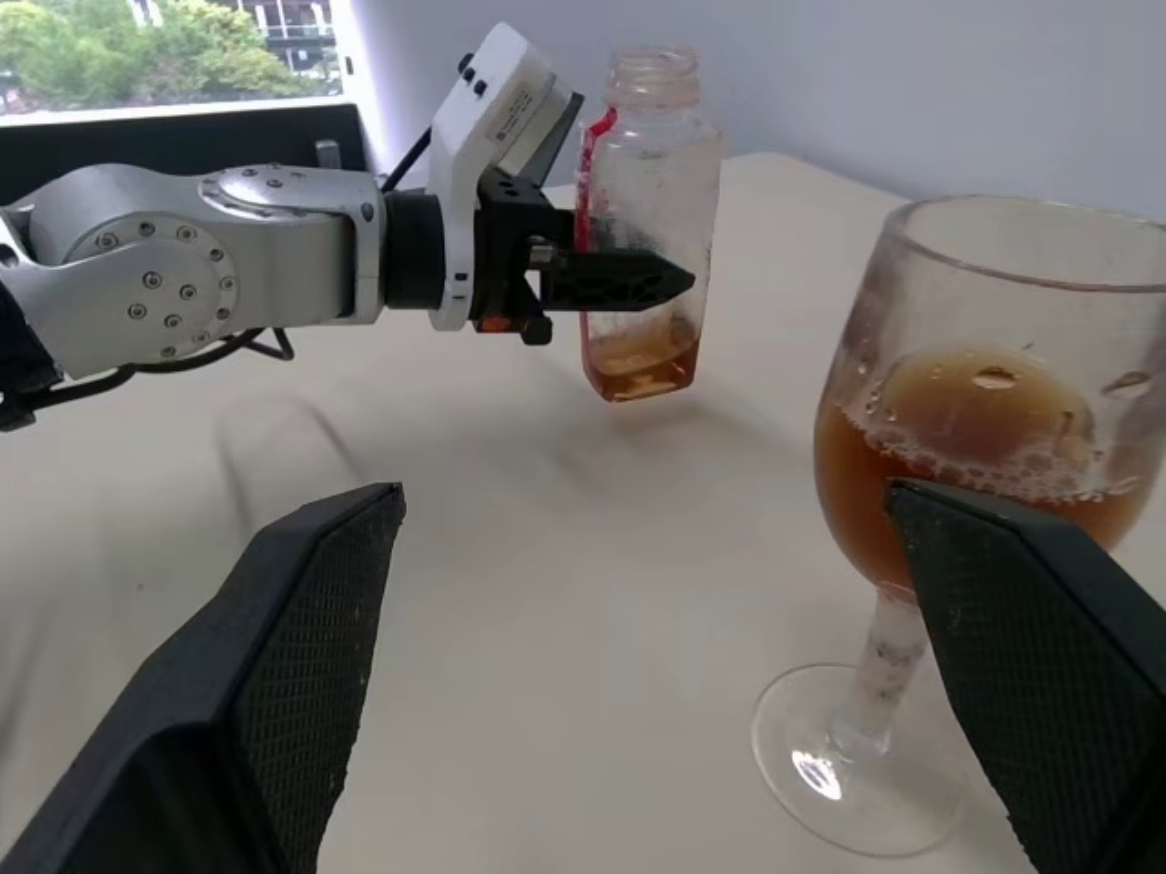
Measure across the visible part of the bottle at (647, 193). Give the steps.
Real span ≈ 16.6 cm
Edge pixels: (635, 399), (657, 48)
Apparent span = √((657 - 635)² + (399 - 48)²) = 352 px
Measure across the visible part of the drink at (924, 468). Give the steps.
Real span ≈ 5.9 cm
Edge pixels: (818, 491), (1093, 434)
Apparent span = √((1093 - 818)² + (491 - 434)²) = 281 px
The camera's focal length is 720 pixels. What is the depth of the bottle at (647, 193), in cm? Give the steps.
Depth = focal length × real span / apparent span = 720 × 16.6 / 352 = 34.0 cm
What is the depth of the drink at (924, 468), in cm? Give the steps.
Depth = focal length × real span / apparent span = 720 × 5.9 / 281 = 15.1 cm
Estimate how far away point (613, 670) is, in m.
0.26
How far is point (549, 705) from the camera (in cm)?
24.7
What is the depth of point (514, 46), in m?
0.27
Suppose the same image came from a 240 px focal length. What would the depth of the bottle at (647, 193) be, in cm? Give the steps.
Depth = focal length × real span / apparent span = 240 × 16.6 / 352 = 11.3 cm
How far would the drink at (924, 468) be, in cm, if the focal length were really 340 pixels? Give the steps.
Depth = focal length × real span / apparent span = 340 × 5.9 / 281 = 7.1 cm
